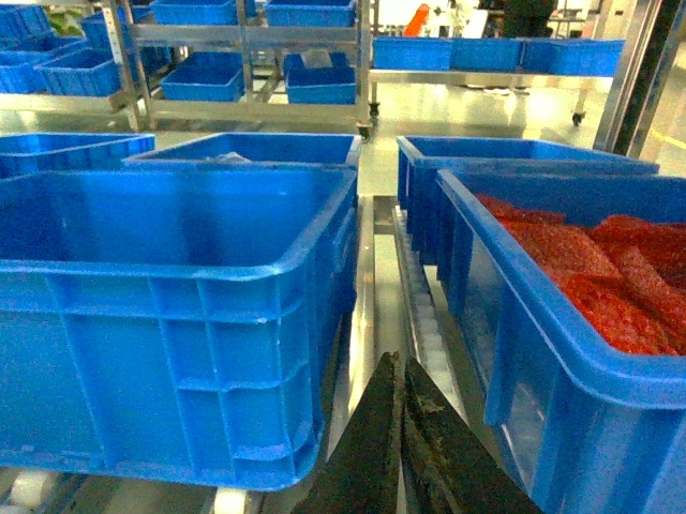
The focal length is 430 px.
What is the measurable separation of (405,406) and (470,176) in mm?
571

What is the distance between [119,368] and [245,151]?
2.834ft

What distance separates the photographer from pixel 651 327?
372 mm

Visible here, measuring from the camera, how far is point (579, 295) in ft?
1.359

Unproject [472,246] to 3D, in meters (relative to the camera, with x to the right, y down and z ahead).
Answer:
(0.124, -0.020, 0.441)

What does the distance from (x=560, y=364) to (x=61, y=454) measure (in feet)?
1.100

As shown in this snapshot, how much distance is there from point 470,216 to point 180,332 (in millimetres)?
272

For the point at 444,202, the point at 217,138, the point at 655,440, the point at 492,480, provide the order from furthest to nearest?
the point at 217,138, the point at 444,202, the point at 655,440, the point at 492,480

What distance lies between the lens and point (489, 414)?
1.164ft

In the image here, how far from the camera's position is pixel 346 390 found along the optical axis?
422mm

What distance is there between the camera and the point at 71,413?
28.6 centimetres

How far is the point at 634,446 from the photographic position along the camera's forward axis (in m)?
0.196

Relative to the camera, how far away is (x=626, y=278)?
46.5 centimetres

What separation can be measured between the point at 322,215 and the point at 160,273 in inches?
5.58

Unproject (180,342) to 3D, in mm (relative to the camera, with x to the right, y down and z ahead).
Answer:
(-99, 44, 249)

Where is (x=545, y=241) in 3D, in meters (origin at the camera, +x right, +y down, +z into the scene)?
(0.233, -0.029, 0.515)

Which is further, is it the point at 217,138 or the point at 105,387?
the point at 217,138

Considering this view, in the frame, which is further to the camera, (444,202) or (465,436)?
(444,202)

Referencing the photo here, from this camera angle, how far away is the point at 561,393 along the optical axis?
0.223 m

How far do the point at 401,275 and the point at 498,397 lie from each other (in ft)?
1.186

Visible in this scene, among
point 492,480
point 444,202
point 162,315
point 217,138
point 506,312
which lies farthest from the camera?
point 217,138

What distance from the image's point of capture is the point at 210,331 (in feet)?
0.785

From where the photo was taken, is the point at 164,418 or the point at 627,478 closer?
the point at 627,478
